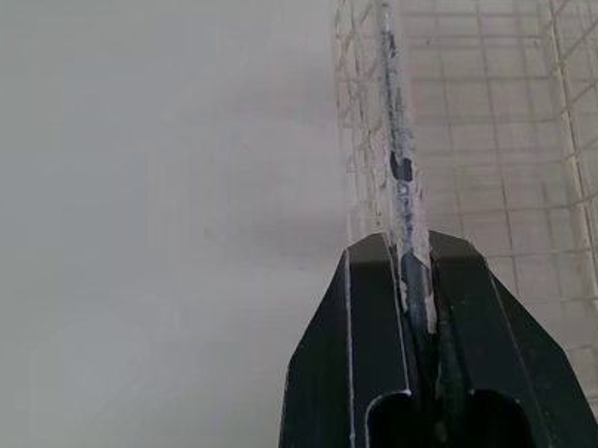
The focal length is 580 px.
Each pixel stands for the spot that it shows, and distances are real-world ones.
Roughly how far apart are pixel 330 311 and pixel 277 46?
0.428 ft

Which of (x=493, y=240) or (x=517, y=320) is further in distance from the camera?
(x=493, y=240)

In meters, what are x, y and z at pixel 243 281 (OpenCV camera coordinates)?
(-0.016, 0.017, 0.168)

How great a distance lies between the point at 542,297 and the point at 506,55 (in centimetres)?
8.0

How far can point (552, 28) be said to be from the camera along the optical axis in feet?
0.621

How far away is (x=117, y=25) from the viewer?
0.596 ft

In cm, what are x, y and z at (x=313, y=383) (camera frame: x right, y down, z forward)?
(0.2, 1.8, 6.4)

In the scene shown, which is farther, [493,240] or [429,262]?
[493,240]

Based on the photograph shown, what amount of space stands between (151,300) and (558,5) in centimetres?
16.5

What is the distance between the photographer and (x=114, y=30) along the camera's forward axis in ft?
0.595

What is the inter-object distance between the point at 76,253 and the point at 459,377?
0.436ft

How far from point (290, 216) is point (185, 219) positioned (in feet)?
0.100

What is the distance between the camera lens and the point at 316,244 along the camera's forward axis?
171 millimetres

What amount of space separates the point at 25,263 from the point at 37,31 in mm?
70

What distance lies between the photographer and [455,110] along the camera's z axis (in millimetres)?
183

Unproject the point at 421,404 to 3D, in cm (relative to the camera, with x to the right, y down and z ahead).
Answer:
(1.4, 2.1, 6.6)

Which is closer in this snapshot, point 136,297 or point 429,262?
point 429,262

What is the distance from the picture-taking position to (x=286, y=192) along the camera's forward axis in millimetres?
174

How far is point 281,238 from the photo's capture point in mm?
171

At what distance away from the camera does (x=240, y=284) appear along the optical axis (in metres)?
0.168

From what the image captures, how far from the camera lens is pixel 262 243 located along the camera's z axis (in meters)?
0.171
